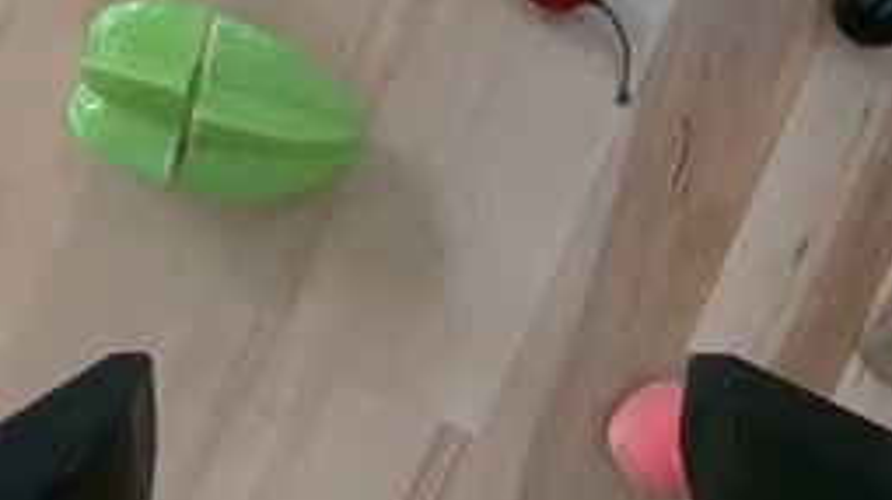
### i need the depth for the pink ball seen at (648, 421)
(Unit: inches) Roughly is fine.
Around 12in

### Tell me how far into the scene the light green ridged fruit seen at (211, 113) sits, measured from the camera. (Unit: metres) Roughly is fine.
Around 0.29m

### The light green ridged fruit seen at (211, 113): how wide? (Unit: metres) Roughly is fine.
Around 0.05m

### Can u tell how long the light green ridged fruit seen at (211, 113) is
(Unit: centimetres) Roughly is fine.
Around 7cm

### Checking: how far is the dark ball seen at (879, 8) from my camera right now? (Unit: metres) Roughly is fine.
Around 0.31m

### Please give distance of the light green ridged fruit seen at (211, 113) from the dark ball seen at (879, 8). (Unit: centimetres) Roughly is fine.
Around 19cm

